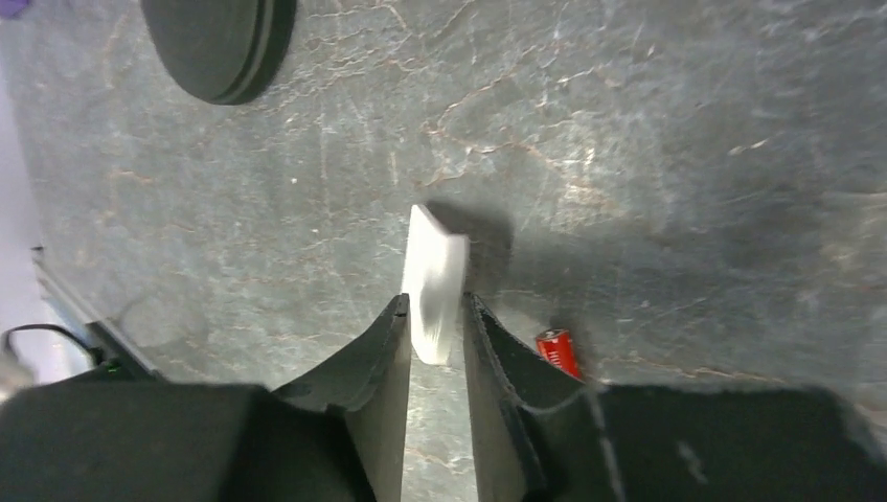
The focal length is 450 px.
side offset the red-orange battery at (552,342) - 3.7 cm right
